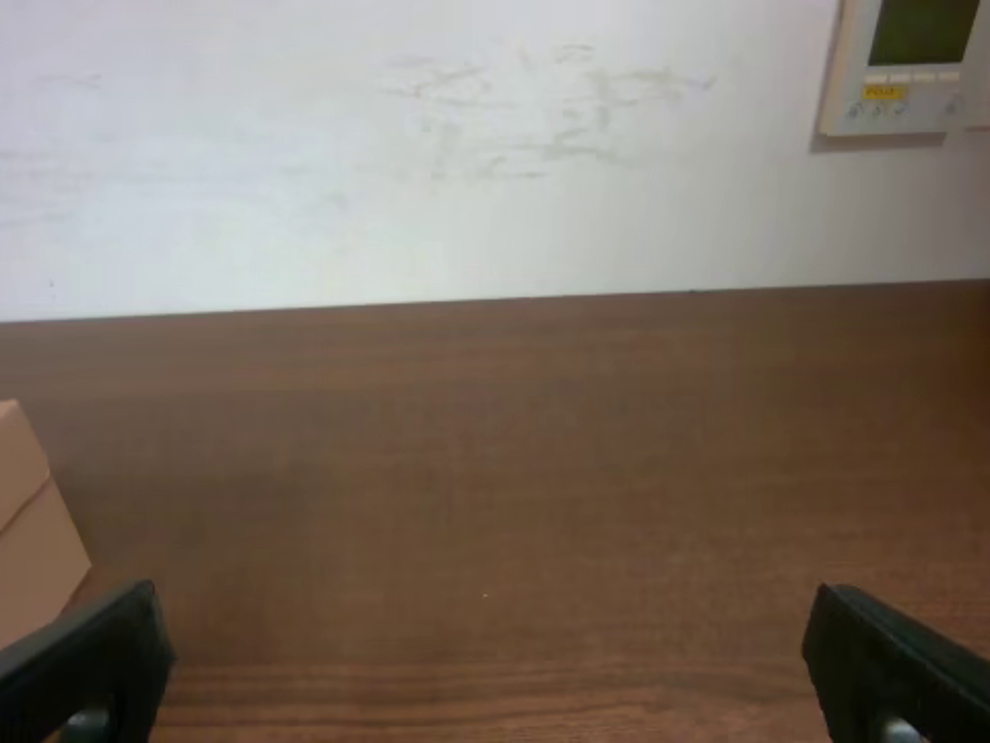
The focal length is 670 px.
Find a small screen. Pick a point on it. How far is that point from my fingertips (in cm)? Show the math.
Where the fingertips would meet: at (489, 615), depth ≈ 9.5 cm
Small screen: at (929, 52), depth ≈ 54.0 cm
Ahead = object depth − fingertip depth = 54.0 − 9.5 = 44.5 cm
Right of the fingertips ≈ 35.7 cm
Down from the fingertips ≈ -29.3 cm
Straight-line distance = √(ahead² + right² + down²) = √(44.5² + 35.7² + (-29.3)²) = 64.1 cm
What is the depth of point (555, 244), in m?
0.614
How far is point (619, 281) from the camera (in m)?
0.636
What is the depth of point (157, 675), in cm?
9.2
